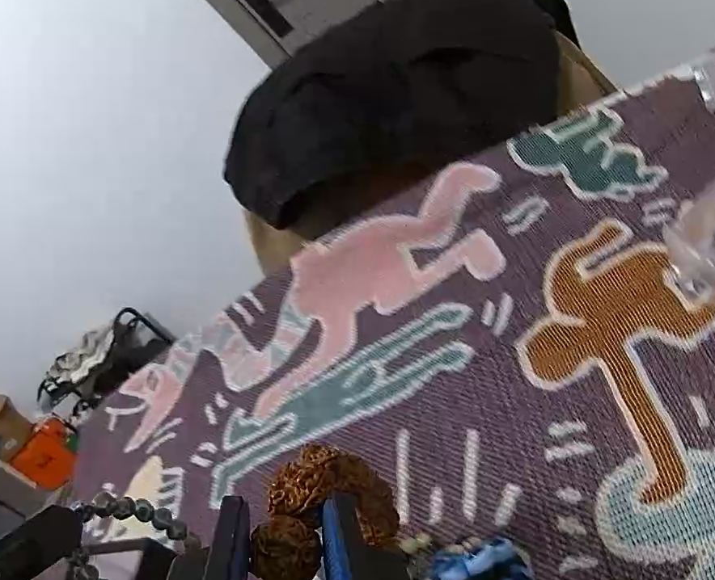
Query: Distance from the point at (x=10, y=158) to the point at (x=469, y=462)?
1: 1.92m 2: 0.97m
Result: 1
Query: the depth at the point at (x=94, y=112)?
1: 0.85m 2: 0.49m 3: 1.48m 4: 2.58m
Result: 3
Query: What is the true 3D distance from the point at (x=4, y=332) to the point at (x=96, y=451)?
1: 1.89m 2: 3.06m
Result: 1
